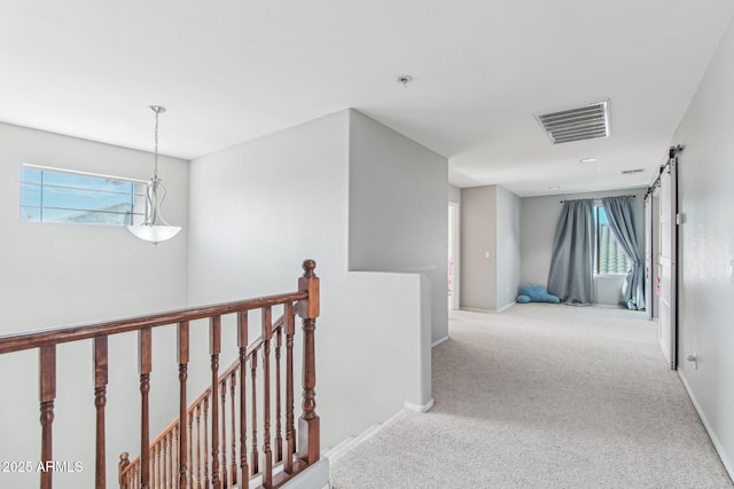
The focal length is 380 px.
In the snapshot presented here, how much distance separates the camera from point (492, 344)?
15.0 ft

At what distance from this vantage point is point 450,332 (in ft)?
17.1

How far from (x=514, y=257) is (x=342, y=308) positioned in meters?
5.80

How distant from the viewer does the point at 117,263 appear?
169 inches

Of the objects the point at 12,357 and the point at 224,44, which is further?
the point at 12,357

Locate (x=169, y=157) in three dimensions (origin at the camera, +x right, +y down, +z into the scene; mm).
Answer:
(-2493, -1098, 4750)

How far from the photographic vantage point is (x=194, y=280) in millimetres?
4762

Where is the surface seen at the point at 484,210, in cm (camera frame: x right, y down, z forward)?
(217, -64, 697)

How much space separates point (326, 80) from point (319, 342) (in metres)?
2.17

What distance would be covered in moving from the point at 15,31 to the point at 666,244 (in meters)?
5.35

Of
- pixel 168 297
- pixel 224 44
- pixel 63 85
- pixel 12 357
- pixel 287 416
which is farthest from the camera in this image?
pixel 168 297

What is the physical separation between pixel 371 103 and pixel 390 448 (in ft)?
8.37

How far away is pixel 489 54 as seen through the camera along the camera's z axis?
2.33 m

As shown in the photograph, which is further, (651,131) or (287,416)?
(651,131)

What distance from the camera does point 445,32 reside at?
6.90 ft

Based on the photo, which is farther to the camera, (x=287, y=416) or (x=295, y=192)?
(x=295, y=192)

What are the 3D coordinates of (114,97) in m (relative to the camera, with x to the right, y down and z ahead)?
(-2.00, -1.16, 2.97)

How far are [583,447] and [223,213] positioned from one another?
4.03 meters

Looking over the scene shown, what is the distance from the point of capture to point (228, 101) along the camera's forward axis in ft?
10.1

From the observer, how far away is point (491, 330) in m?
5.30

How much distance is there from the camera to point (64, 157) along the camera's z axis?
391 centimetres

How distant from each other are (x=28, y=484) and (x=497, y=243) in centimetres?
700

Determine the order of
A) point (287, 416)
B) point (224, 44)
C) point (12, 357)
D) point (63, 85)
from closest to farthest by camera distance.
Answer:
point (287, 416) → point (224, 44) → point (63, 85) → point (12, 357)
